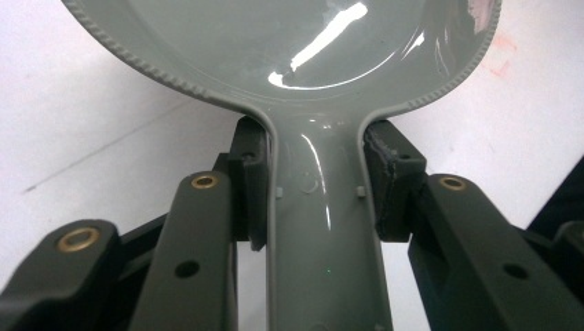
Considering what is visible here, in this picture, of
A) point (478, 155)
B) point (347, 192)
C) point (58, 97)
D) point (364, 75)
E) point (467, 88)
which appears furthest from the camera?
point (467, 88)

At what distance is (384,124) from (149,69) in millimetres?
76

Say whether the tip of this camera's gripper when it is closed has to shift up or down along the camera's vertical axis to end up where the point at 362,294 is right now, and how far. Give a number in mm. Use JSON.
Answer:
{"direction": "down", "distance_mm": 39}

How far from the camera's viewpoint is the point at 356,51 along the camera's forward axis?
125mm

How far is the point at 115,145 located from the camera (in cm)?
17.4

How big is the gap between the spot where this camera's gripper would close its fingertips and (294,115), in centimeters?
1.4

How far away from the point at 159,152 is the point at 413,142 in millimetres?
164

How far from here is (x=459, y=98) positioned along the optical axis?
22.5 centimetres

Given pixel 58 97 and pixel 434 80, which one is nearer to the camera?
pixel 434 80

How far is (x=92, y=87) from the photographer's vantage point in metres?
0.19

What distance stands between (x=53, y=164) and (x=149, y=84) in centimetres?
7.1

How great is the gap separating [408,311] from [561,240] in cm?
11.7

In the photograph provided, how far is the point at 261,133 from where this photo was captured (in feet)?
0.32

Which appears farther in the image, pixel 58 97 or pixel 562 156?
pixel 562 156

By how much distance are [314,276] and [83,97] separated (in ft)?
0.60

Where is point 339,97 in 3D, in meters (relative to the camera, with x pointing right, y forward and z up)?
(0.019, 0.118, 0.027)

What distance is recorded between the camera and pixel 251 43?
0.12m

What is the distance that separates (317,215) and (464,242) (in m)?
0.04

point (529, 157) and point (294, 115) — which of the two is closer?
point (294, 115)

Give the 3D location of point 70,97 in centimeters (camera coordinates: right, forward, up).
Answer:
(-13.5, 18.1, 4.2)

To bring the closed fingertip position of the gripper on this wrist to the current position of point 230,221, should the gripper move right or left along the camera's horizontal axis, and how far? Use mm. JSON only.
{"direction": "left", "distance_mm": 18}

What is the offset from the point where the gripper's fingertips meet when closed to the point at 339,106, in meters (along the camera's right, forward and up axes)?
(0.013, 0.004, 0.017)

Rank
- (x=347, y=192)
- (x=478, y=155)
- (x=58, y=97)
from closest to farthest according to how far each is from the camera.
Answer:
(x=347, y=192), (x=58, y=97), (x=478, y=155)

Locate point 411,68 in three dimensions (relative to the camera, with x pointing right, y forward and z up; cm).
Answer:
(4.9, 12.2, 4.0)

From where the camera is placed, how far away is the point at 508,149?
0.21 meters

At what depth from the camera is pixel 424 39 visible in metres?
0.13

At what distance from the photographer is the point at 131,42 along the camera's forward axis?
94 millimetres
